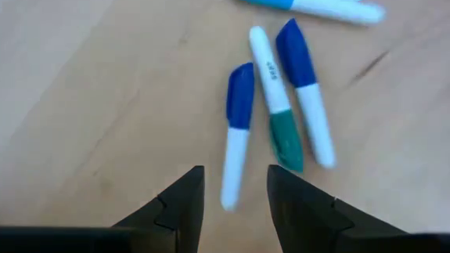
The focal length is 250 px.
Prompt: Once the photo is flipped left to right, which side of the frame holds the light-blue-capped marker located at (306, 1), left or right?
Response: left

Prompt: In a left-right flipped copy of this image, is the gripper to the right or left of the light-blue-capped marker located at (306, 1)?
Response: right

